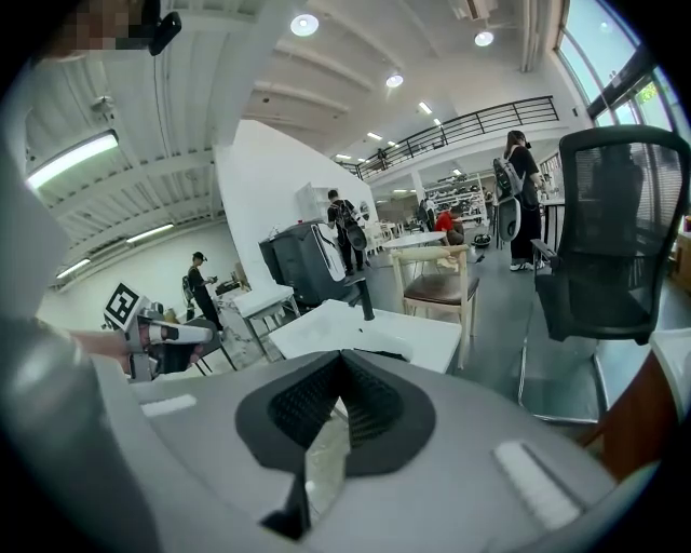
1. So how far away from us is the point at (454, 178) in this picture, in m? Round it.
4.05m.
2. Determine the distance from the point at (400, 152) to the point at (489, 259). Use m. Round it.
4.73m.
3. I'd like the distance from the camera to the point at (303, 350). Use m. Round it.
0.60m.
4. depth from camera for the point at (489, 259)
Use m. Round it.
1.93m.
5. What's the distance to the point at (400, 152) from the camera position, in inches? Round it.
184in.
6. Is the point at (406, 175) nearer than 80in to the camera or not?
Nope.
